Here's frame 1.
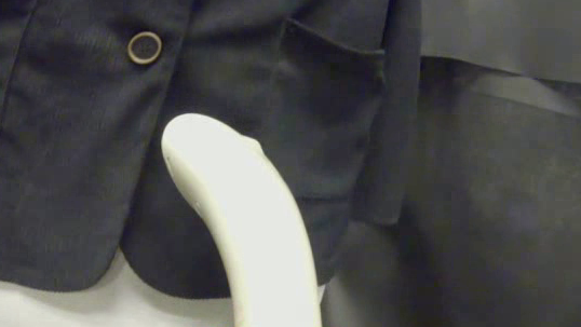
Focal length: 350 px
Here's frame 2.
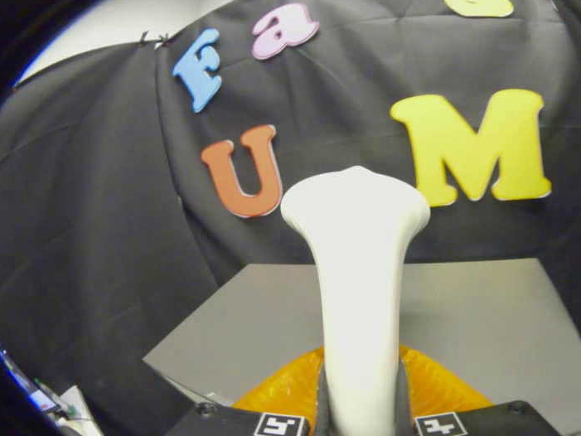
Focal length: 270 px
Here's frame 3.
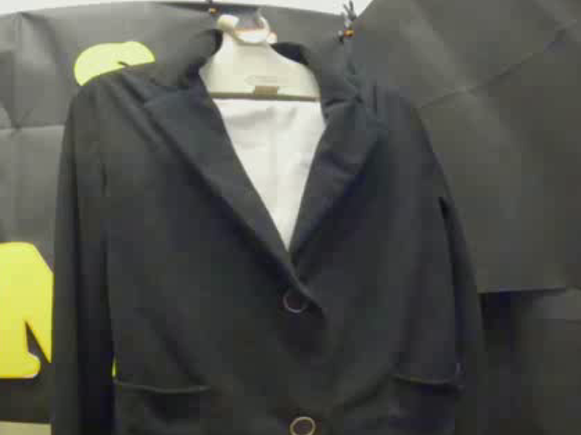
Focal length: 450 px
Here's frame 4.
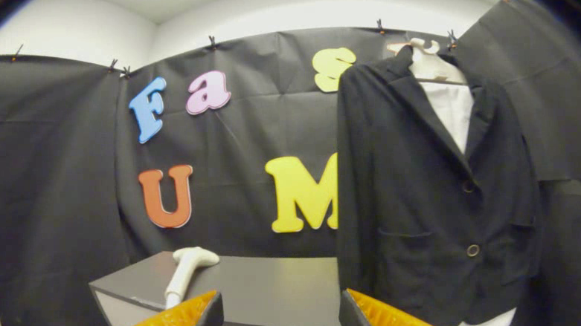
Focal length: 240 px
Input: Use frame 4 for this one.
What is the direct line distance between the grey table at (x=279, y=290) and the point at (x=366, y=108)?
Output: Best guess: 0.412 m.
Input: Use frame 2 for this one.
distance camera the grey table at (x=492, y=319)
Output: Its depth is about 0.198 m.
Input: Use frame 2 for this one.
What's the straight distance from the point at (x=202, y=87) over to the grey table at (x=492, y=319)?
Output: Looks like 0.993 m.
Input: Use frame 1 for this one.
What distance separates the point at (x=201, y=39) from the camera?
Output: I'd estimate 0.210 m.
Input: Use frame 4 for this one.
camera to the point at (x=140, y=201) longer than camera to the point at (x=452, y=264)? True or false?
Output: True.
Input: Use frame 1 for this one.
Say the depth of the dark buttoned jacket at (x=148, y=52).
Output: It's 0.197 m away.
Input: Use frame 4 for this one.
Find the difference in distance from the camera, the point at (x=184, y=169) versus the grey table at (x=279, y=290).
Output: 0.560 m, approximately.
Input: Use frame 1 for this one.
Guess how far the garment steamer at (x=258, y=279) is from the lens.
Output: The depth is 0.110 m.
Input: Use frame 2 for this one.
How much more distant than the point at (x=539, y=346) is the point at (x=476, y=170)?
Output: 0.349 m behind.
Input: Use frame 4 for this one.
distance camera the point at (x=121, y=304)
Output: I'd say 0.288 m.
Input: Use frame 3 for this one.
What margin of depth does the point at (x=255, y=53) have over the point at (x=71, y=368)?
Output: The point at (x=255, y=53) sits 0.137 m further back.
